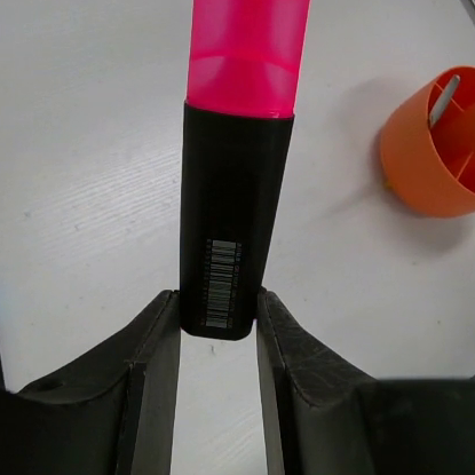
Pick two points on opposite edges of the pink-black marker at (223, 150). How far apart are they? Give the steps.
Real size ≈ 2.5 cm
Endpoints: (183, 147), (285, 155)
Size in the image = √((285 − 183)² + (155 − 147)²) = 102 px
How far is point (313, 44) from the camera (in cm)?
52.2
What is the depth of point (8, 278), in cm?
36.5
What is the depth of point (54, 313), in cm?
37.2
